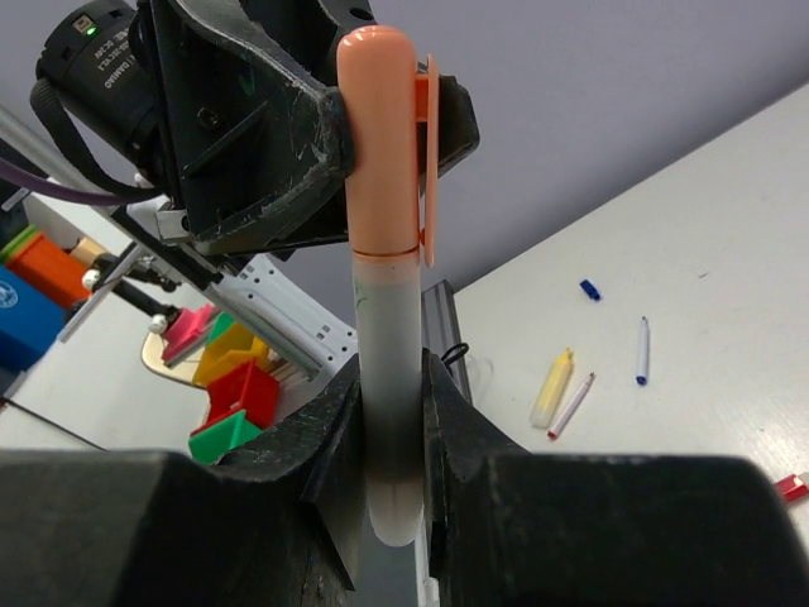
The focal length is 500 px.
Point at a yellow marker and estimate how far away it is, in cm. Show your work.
Pixel: (560, 372)
Opposite edges: (537, 426), (570, 349)
Apparent span = sqrt((570 - 537)^2 + (426 - 349)^2) = 84 px
Real span ≈ 10.1 cm
Depth = focal length * real span / apparent span = 500 * 10.1 / 84 = 60.1 cm
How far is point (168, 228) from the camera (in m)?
0.16
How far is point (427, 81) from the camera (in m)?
0.09
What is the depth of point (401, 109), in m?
0.09
